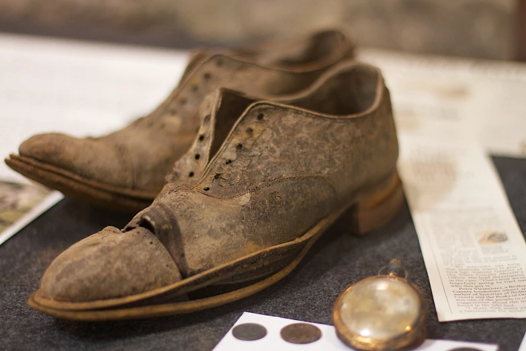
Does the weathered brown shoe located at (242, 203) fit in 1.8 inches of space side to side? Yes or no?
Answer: No
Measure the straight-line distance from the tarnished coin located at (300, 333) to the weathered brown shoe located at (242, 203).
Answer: About 3.3 inches, straight-line.
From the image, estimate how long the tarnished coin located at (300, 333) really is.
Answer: It comes to about 0.9 inches.
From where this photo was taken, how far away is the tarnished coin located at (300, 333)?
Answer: Approximately 18.7 inches.
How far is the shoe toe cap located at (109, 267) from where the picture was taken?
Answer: It's 17.8 inches away.
